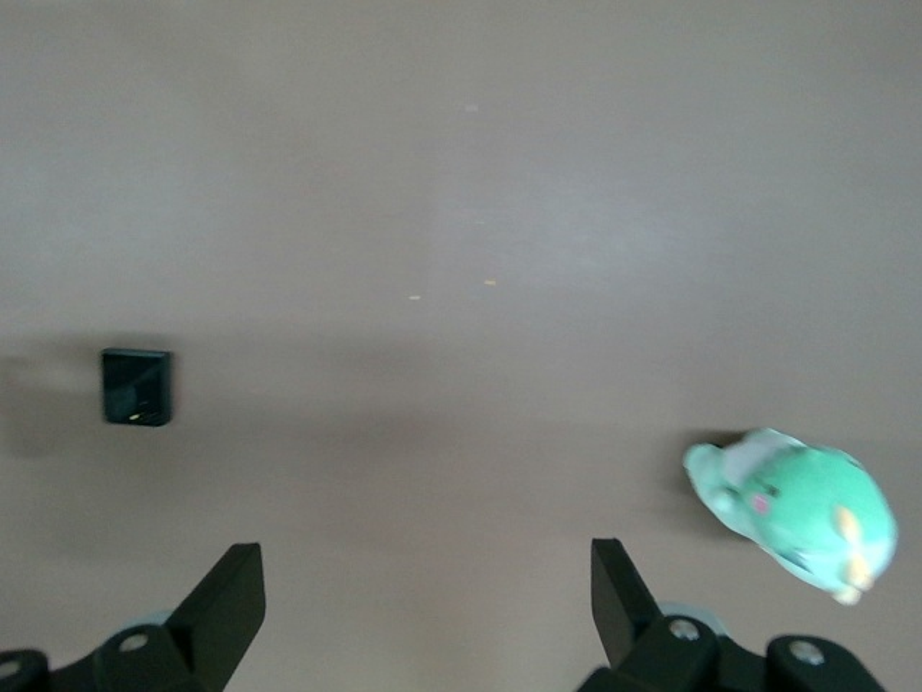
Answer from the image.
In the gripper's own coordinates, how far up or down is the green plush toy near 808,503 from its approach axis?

Down 9.0cm.

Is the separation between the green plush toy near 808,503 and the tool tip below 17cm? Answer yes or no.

No.

